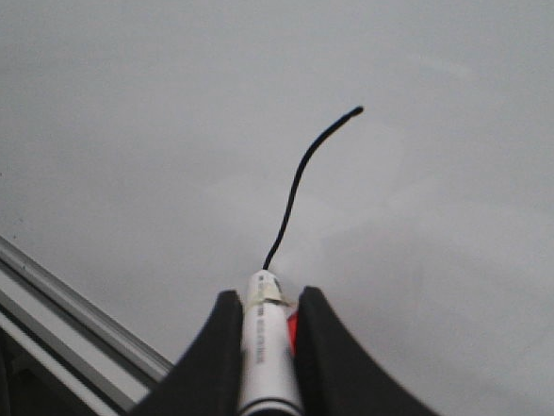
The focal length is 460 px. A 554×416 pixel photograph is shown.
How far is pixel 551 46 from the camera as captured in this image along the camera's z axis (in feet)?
0.43

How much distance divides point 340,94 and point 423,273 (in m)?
0.07

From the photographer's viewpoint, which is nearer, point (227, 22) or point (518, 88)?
point (518, 88)

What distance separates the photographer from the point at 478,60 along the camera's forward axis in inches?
5.61

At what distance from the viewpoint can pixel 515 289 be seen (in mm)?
159

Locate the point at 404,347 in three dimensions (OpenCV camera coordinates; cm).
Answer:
(5.2, 5.7, 19.2)

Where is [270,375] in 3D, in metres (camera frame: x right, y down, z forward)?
(-0.001, 0.033, 0.091)

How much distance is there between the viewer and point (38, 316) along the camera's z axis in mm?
372

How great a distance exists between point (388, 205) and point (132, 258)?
0.549 ft

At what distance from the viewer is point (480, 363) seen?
0.18 m

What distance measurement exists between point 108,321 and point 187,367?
0.850ft

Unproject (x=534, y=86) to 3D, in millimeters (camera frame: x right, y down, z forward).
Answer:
(76, -36, 137)

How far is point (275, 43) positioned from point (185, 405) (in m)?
0.14

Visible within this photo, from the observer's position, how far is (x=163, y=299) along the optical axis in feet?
0.90

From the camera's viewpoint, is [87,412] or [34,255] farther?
[87,412]

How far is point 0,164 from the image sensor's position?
332 millimetres

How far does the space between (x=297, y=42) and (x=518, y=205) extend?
95mm

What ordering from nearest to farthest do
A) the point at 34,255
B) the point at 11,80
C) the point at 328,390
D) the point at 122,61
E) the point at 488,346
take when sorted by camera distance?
the point at 328,390
the point at 488,346
the point at 122,61
the point at 11,80
the point at 34,255

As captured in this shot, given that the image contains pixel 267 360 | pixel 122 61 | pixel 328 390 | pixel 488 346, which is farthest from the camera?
pixel 122 61

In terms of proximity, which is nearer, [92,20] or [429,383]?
[429,383]

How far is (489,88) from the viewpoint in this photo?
0.14 m

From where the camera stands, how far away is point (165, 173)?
0.24 meters

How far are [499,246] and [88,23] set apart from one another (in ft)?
0.70
